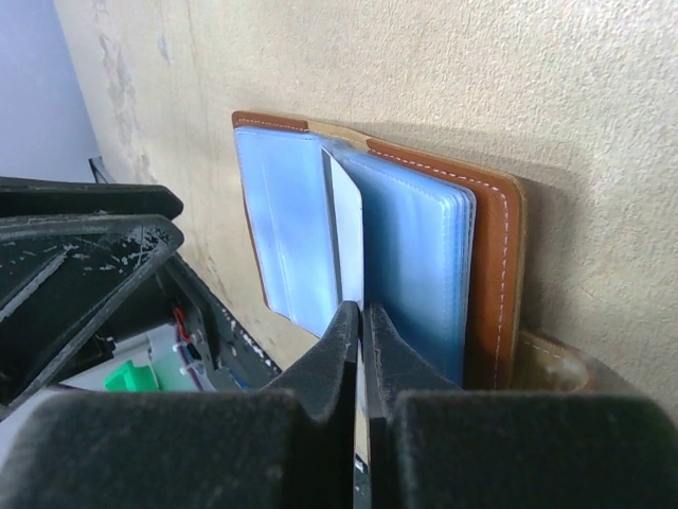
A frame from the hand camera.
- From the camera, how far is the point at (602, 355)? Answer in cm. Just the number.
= 10.3
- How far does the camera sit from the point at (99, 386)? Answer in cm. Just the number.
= 83.8
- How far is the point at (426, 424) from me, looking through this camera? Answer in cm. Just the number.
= 3.2
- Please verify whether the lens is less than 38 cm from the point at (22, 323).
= Yes
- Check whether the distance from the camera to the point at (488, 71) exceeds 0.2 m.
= No
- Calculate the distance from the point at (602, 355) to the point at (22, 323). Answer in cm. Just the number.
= 17.4
